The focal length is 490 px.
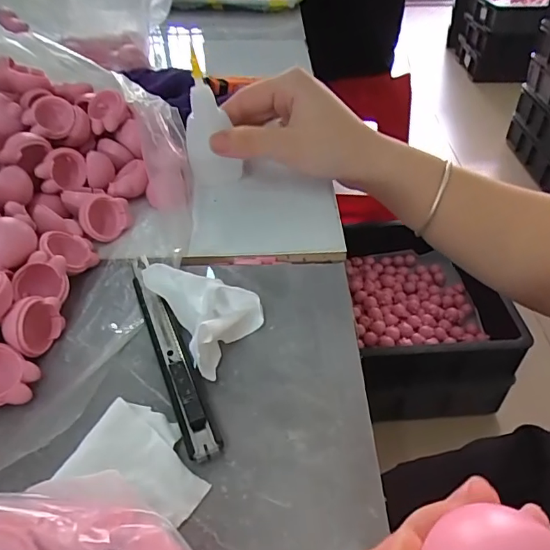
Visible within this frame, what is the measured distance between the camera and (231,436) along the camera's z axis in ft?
0.702

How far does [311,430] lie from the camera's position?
218 millimetres

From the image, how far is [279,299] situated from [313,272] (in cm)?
3.3

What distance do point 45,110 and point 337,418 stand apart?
280 mm

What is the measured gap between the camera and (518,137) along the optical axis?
195.4cm

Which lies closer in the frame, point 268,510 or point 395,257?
point 268,510

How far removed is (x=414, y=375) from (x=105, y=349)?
0.775m

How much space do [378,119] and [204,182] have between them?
1.063 meters

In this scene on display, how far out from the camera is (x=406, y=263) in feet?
4.076

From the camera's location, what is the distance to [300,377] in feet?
0.781

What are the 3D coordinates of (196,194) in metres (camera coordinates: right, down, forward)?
(-0.057, -0.059, 0.353)

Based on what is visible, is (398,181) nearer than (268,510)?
No

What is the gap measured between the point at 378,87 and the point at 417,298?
1.756 ft

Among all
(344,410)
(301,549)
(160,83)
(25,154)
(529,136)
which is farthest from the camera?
(529,136)

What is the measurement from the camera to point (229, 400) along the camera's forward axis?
8.95 inches

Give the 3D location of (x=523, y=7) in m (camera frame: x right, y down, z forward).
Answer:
(1.204, -1.297, 2.353)

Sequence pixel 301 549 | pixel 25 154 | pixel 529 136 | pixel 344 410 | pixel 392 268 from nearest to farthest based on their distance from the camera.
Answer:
1. pixel 301 549
2. pixel 344 410
3. pixel 25 154
4. pixel 392 268
5. pixel 529 136

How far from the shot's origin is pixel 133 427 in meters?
0.209

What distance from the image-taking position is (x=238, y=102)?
1.092ft

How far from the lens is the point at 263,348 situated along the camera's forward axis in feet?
0.823

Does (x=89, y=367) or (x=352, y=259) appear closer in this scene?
(x=89, y=367)

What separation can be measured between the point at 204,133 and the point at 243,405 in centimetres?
19.3

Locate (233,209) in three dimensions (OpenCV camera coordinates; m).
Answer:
(-0.030, -0.048, 0.353)
